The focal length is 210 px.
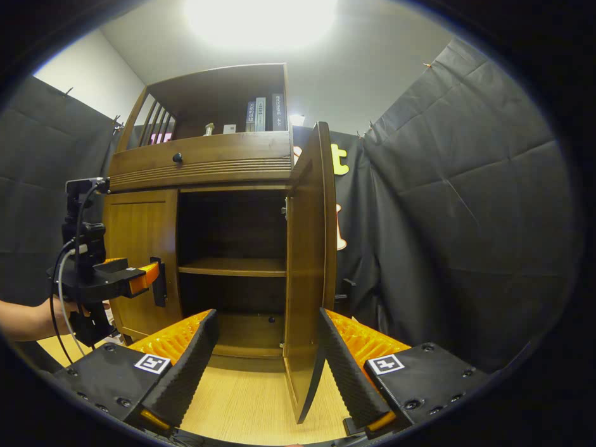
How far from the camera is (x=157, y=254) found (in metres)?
0.407

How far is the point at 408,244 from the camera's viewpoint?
0.869 meters

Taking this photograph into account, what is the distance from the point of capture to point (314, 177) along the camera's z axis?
202 mm

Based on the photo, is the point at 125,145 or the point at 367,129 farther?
the point at 367,129

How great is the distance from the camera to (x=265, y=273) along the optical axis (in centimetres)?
45.9

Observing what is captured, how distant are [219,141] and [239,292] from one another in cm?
68.4

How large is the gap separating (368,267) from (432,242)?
480 millimetres

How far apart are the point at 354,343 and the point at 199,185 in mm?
467

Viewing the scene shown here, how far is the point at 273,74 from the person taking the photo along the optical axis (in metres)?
0.553

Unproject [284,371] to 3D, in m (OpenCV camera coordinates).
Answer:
(-0.022, 0.526, 0.475)

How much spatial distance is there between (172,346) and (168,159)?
20.27 inches

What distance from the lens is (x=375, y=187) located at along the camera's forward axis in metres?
1.153

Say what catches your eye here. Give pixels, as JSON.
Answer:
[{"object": "wooden floor", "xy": [243, 399]}]

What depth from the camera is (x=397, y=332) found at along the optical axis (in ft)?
2.596

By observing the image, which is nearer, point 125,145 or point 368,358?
point 368,358

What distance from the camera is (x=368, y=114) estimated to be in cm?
133.2

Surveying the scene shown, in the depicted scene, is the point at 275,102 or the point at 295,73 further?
the point at 295,73

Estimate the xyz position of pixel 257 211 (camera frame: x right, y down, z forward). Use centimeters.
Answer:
(-16.1, -5.4, 79.7)
